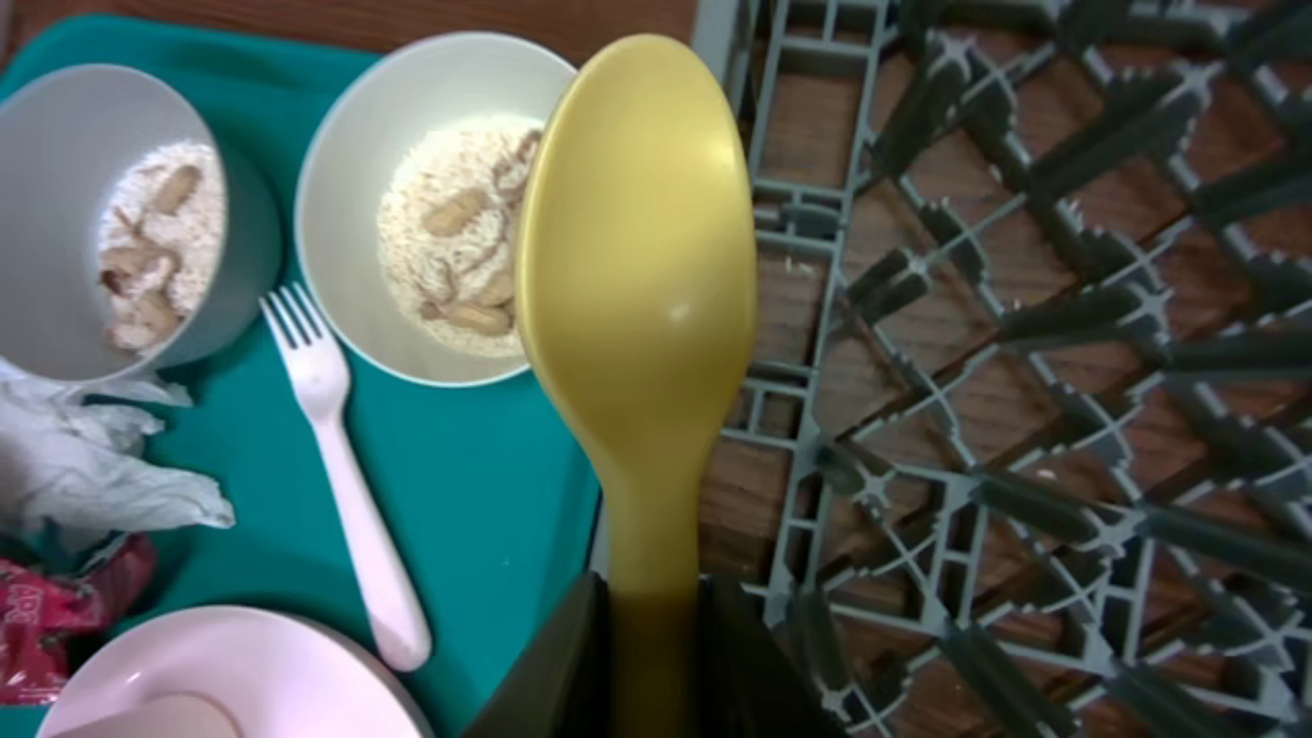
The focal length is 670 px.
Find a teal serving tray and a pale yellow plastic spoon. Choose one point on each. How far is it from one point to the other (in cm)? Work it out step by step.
Teal serving tray: at (472, 458), depth: about 26.5 cm
Pale yellow plastic spoon: at (636, 279), depth: about 9.0 cm
Gap in the image plane: about 8.4 cm
Depth gap = 26.5 - 9.0 = 17.5 cm
Total distance = sqrt(gap in the image plane^2 + depth gap^2) = sqrt(8.4^2 + 17.5^2) = 19.4 cm
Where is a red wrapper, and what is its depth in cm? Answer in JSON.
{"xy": [56, 607], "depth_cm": 23.4}
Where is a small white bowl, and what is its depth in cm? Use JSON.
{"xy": [462, 74], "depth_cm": 23.8}
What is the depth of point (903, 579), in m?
0.23
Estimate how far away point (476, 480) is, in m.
0.27
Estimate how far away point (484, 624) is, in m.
0.26
